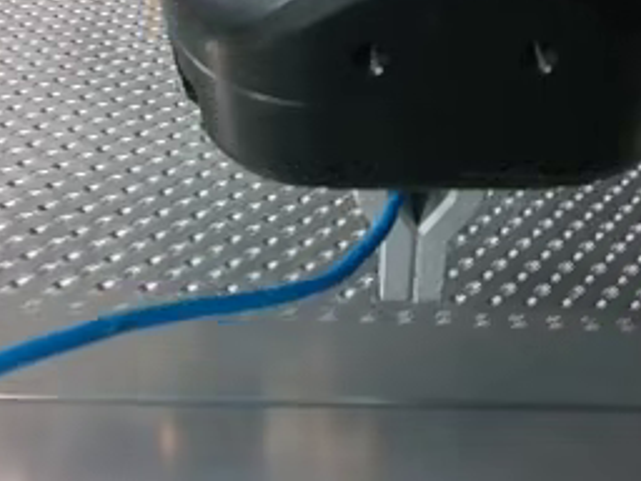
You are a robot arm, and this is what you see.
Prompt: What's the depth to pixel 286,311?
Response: 378 mm

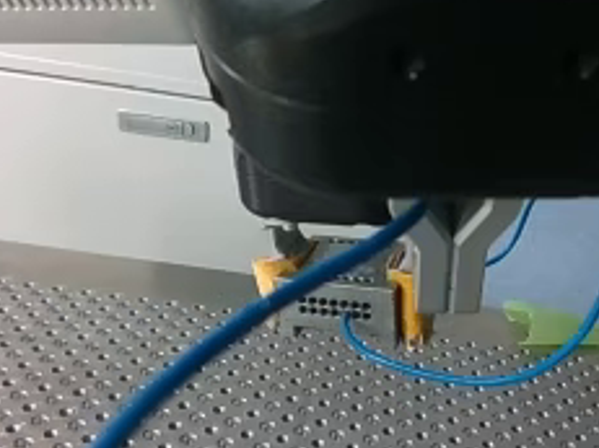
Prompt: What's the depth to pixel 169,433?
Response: 442 mm

